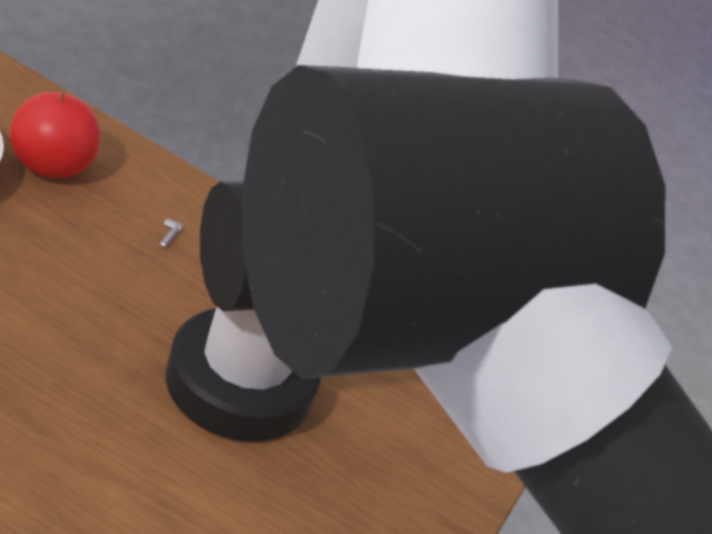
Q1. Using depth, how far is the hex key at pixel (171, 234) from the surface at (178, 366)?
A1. ~19 cm

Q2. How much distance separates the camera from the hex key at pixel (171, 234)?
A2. ~101 cm

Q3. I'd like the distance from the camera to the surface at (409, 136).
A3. ~30 cm

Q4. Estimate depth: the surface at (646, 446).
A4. ~33 cm

